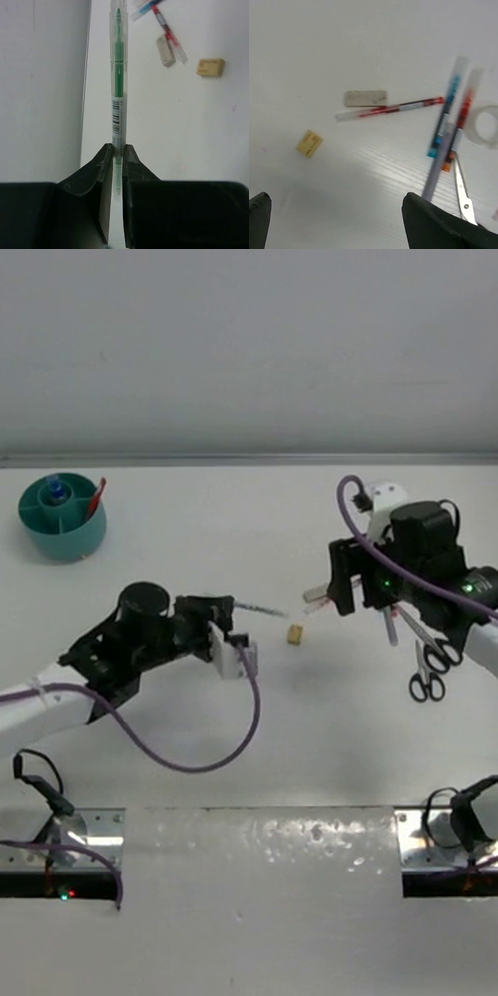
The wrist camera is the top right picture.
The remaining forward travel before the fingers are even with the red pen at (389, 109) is 19.6 cm.
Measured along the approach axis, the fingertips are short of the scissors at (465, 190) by 11.0 cm.
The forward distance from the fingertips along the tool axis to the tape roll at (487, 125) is 17.3 cm.
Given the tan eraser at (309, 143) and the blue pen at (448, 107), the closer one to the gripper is the tan eraser.
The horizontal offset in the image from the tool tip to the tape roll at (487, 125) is 19.6 cm to the right.
